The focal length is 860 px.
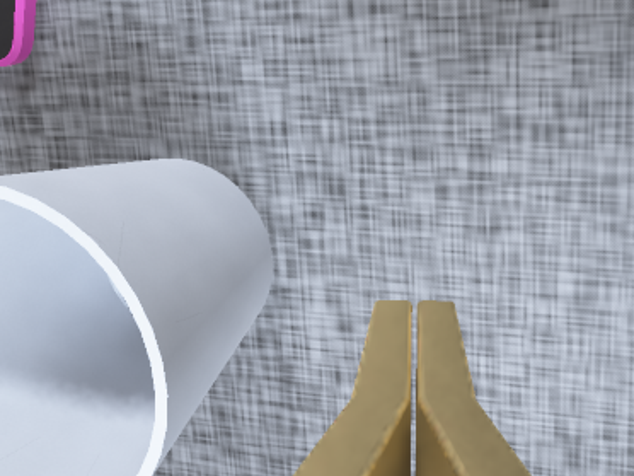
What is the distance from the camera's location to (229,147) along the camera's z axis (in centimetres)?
26.0

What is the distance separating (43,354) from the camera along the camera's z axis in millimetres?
262

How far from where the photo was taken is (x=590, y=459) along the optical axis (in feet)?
0.805

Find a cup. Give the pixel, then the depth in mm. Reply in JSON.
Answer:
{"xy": [50, 333], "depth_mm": 266}

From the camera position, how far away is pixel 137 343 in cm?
27.9

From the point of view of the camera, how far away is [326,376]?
0.271 meters

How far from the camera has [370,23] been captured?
231 millimetres

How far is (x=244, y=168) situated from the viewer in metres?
0.260
